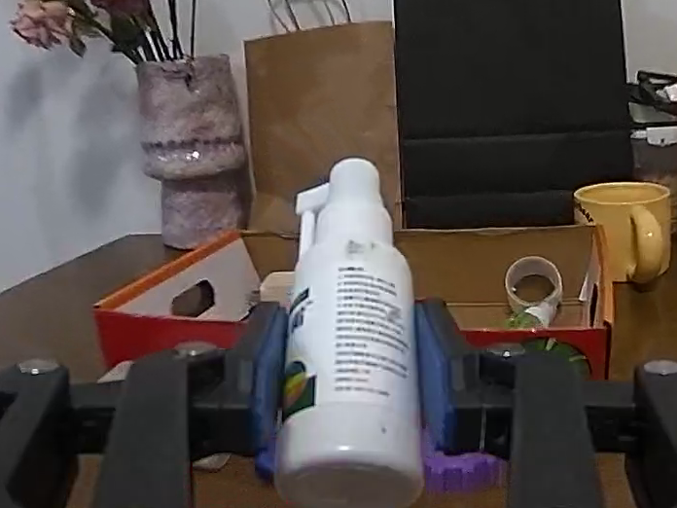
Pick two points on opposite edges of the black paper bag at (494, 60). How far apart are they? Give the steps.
True size ≈ 25.1 cm
Endpoints: (395, 66), (624, 54)
Apparent size = √((624 - 395)² + (66 - 54)²) = 229 px
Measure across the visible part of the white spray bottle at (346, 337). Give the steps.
True size ≈ 2.3 cm
Endpoints: (288, 337), (414, 337)
Apparent size = 414 - 288 = 126 px
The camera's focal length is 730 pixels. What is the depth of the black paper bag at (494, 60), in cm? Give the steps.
Depth = focal length · true size / apparent size = 730 · 25.1 / 229 = 80.0 cm
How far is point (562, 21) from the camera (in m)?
0.736
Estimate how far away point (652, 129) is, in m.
0.726
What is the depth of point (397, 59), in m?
0.800
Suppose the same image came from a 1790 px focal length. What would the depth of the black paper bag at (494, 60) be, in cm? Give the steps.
Depth = focal length · true size / apparent size = 1790 · 25.1 / 229 = 196.2 cm
